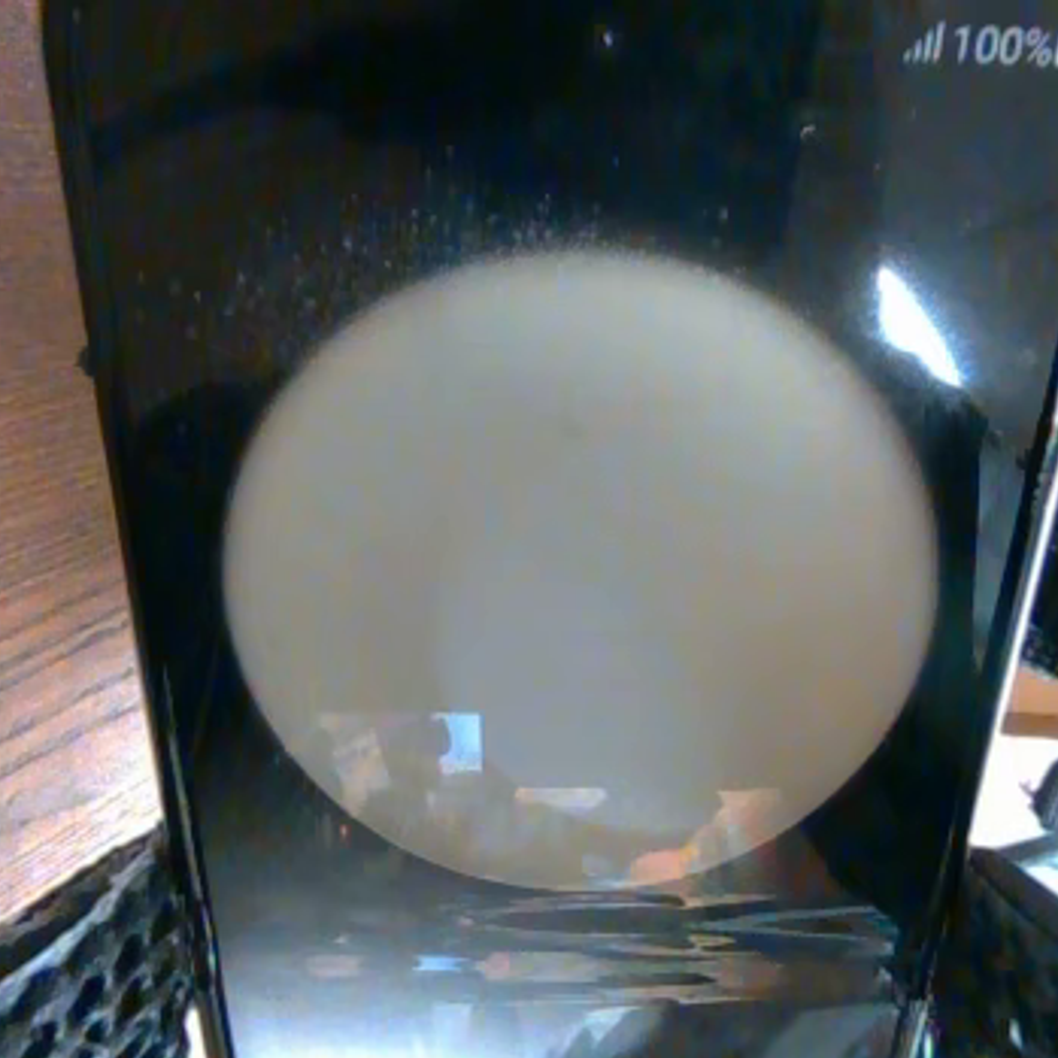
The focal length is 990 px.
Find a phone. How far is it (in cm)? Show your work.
Pixel: (592, 286)
Edges: (125, 544), (1044, 544)
Size in pixels = 1044 - 125 = 919 px
Actual size ≈ 7.1 cm
Distance = focal length · actual size / size in pixels = 990 · 7.1 / 919 = 7.6 cm
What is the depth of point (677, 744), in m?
0.09
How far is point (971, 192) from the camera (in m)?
0.07
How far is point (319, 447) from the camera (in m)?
0.07
